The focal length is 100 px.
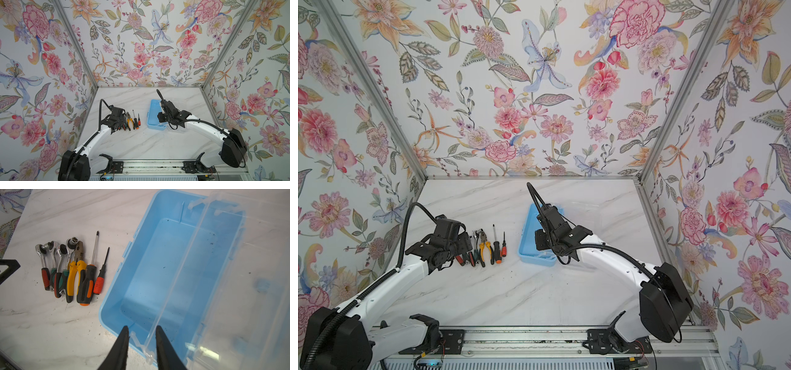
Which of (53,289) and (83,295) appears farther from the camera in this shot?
(53,289)

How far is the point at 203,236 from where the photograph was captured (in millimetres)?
229

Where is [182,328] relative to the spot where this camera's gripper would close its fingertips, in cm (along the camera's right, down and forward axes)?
(8.5, 5.0, 10.8)

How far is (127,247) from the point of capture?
7.51 inches

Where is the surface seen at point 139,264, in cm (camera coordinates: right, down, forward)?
(-0.5, -2.5, 25.0)

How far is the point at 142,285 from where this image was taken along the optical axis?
0.791ft

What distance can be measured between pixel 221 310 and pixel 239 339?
51mm

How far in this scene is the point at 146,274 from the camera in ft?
0.797

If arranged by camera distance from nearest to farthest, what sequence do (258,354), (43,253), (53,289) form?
(258,354), (53,289), (43,253)

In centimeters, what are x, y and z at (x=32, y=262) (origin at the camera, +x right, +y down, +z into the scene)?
(-38.1, -3.9, 35.4)

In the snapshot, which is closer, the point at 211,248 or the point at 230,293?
the point at 230,293

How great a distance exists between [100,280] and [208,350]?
268 mm

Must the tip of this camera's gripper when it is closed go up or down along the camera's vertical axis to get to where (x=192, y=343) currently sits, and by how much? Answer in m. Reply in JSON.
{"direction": "down", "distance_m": 0.041}

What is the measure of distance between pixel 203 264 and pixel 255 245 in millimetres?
102

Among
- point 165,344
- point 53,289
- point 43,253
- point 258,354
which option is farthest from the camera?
point 43,253

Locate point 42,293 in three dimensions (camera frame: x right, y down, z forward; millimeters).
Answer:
(-307, 56, 316)

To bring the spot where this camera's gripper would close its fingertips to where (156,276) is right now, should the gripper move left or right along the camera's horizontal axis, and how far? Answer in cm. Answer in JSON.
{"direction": "right", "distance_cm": 3.7}

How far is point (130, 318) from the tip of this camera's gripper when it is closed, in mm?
148

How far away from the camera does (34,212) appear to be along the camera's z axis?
0.400 meters

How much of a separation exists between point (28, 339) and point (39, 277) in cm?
17.5

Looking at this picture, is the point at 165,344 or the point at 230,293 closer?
the point at 165,344

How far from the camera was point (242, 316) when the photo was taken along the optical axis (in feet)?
0.618

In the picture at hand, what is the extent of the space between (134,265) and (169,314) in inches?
4.96

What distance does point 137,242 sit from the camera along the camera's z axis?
202mm

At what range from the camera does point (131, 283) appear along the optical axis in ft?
0.812

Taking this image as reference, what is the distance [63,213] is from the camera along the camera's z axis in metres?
0.359

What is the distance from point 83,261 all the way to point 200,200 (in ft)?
0.993
